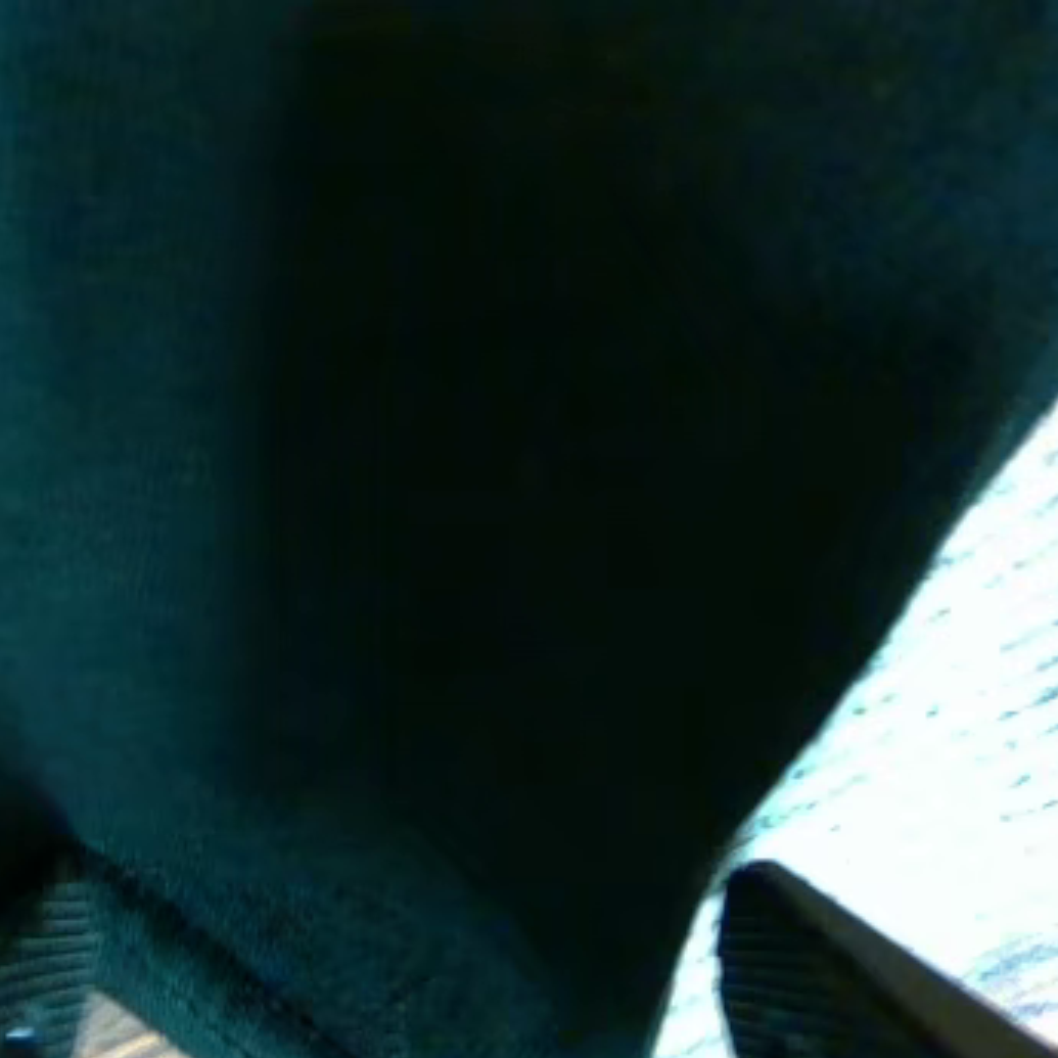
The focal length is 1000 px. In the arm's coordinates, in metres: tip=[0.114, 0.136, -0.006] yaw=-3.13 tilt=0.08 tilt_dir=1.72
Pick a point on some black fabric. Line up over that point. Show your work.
Black fabric: at (231, 440)
Going straight down, the gripper lands at: (400, 878)
Error right in the picture ≈ -0.013 m
Error up in the picture ≈ 0.046 m
Picture right, in the arm's axes = (cos(yaw), sin(yaw)) = (cos(-3.13), sin(-3.13)) = (-1.000, -0.012)
Picture up, in the arm's axes = (-sin(yaw), cos(yaw)) = (0.012, -1.000)
Move = error right * picture right + error up * picture up = -0.013 * (-1.000, -0.012) + 0.046 * (0.012, -1.000) = (0.014, -0.046) m
New position = tip + move = (0.114, 0.136) + (0.014, -0.046) = (0.128, 0.090) m
Length of the move = sqrt(0.014^2 + (-0.046)^2) = 0.048 m
Lined up already (within 0.02 m)? 0.048 >= 0.02, so no
